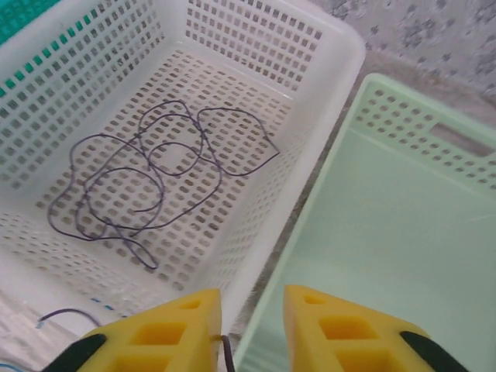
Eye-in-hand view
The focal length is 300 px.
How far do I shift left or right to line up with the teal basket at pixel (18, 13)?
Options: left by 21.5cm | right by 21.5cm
left by 21.5cm
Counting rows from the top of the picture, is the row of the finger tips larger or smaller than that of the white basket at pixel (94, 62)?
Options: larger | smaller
larger
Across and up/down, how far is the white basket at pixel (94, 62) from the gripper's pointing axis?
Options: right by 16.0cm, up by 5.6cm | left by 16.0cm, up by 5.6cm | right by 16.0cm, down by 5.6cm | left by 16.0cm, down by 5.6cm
left by 16.0cm, up by 5.6cm
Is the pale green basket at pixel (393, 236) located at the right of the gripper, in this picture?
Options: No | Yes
Yes
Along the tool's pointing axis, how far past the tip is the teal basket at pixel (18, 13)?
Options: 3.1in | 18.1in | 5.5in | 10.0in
10.0in
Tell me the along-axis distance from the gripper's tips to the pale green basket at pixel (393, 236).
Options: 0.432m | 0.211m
0.211m
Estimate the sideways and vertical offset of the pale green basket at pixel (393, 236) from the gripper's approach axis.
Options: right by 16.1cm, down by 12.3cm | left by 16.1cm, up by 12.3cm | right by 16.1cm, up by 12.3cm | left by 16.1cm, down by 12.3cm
right by 16.1cm, down by 12.3cm
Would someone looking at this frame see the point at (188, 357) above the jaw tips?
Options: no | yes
no
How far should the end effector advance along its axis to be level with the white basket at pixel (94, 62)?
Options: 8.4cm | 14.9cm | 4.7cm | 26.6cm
26.6cm
